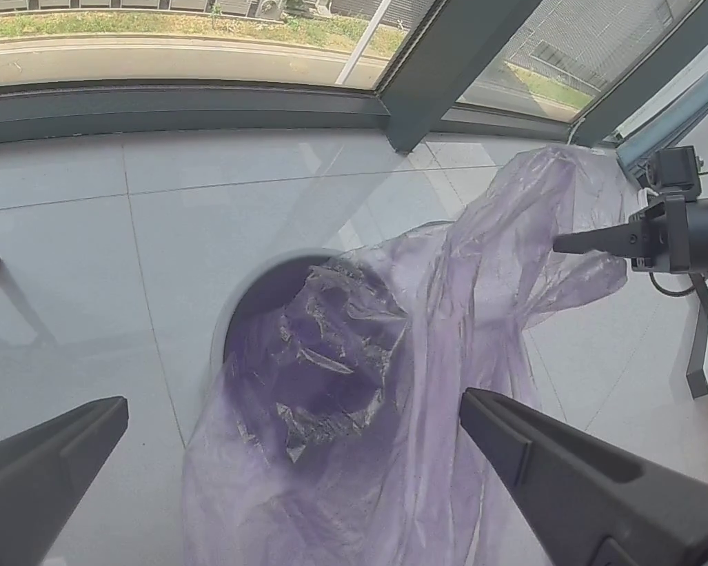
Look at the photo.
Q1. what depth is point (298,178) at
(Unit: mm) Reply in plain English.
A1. The distance between the lens and point (298,178) is 667 mm.

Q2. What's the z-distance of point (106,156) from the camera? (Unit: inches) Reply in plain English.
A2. From the lens, point (106,156) is about 18.7 in away.

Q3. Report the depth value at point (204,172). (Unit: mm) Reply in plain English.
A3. Point (204,172) lies at roughly 565 mm from the camera.

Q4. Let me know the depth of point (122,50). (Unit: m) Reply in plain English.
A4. Relative to the camera, point (122,50) sits at a depth of 0.436 m.

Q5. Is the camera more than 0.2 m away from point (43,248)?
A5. Yes.

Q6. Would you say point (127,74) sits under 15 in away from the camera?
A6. No.

